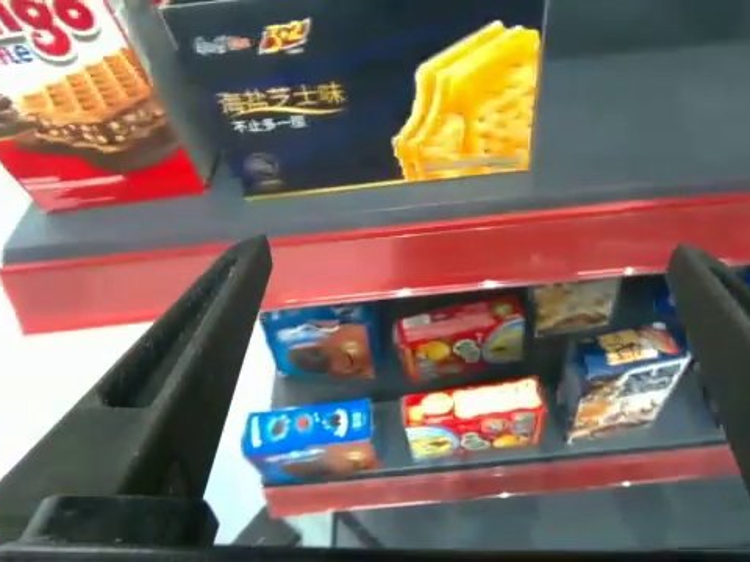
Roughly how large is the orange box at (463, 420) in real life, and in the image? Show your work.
True size ≈ 15.1 cm
Edges: (405, 430), (544, 408)
Size in the image = √((544 − 405)² + (430 − 408)²) = 141 px
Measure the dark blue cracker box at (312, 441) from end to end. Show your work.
True size ≈ 13.8 cm
Edges: (242, 450), (373, 435)
Size in the image = √((373 − 242)² + (450 − 435)²) = 132 px
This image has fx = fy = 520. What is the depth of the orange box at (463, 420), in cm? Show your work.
Distance from the camera = focal length × true size / size in the image = 520 × 15.1 / 141 = 55.7 cm
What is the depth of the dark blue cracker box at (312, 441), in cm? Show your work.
Distance from the camera = focal length × true size / size in the image = 520 × 13.8 / 132 = 54.4 cm
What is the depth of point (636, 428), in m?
0.587
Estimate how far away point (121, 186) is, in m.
0.283
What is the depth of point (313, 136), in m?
0.254
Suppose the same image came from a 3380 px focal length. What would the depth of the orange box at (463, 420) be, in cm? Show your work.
Distance from the camera = focal length × true size / size in the image = 3380 × 15.1 / 141 = 362.0 cm
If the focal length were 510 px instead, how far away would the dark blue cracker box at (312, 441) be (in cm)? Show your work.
Distance from the camera = focal length × true size / size in the image = 510 × 13.8 / 132 = 53.3 cm
